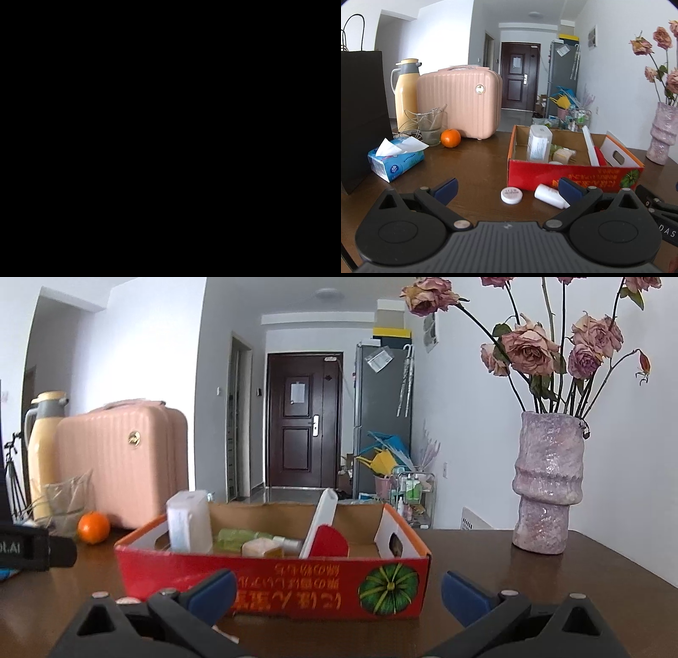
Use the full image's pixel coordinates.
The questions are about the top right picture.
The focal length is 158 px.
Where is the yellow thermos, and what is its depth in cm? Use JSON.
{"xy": [406, 92], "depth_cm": 51.0}
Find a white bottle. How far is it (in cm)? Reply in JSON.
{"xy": [550, 196], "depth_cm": 26.5}
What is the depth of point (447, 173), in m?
0.347
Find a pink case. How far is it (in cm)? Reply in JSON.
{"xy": [459, 101], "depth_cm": 48.4}
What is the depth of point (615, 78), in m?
1.200
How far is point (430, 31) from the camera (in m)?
2.297
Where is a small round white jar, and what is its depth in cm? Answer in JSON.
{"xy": [511, 194], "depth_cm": 28.5}
